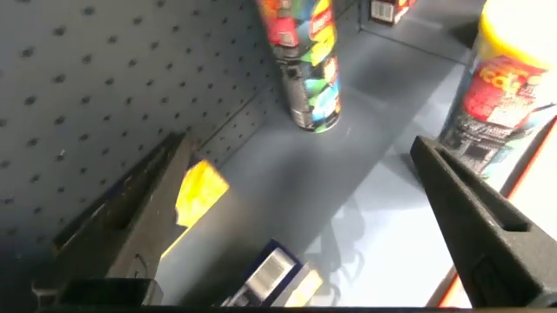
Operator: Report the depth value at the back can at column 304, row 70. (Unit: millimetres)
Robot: 310 mm
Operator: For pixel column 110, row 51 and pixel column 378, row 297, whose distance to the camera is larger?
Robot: Pixel column 378, row 297
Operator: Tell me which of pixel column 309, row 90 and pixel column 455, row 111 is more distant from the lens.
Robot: Pixel column 309, row 90
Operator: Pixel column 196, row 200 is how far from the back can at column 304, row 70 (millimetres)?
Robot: 198 mm
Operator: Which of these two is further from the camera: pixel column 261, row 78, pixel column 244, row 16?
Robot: Pixel column 261, row 78
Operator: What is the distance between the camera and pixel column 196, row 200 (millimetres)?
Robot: 347 mm
